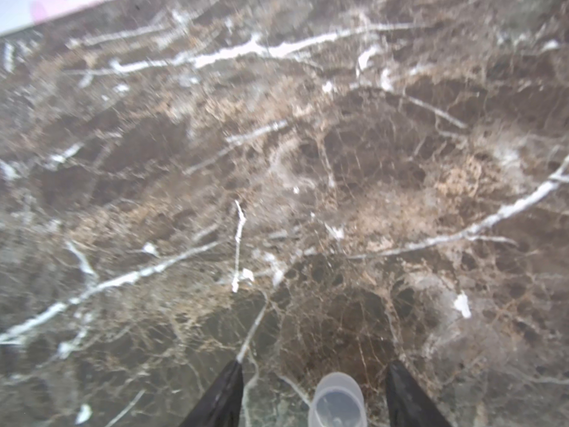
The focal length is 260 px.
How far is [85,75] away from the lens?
0.256 metres

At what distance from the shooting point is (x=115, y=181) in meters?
0.209

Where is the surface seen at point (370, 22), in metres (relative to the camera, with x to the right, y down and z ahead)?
(0.071, -0.146, 0.203)

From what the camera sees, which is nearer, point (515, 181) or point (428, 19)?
point (515, 181)

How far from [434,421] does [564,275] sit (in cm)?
12.8

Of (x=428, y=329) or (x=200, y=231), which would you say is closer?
(x=428, y=329)

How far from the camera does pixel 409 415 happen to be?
0.066 meters

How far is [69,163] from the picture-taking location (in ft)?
0.738

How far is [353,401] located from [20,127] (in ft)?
1.085

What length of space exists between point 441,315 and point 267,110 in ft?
0.559

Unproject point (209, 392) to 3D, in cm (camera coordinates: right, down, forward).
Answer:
(-2.1, 4.8, 7.9)

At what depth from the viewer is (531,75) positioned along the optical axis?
15.9 centimetres

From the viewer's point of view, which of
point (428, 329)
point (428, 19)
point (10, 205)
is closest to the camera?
point (428, 329)

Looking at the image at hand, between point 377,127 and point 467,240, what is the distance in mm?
88

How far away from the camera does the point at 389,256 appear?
146 millimetres

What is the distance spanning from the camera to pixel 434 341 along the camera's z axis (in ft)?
0.421

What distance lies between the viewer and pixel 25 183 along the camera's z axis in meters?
0.228

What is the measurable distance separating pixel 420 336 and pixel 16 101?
0.377m

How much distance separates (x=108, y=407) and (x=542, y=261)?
25.1cm

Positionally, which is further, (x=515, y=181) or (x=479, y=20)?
(x=479, y=20)

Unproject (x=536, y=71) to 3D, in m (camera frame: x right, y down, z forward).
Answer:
(0.173, -0.092, 0.159)

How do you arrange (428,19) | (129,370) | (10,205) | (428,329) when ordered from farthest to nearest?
(10,205), (428,19), (129,370), (428,329)

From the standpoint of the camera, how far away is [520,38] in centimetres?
16.9
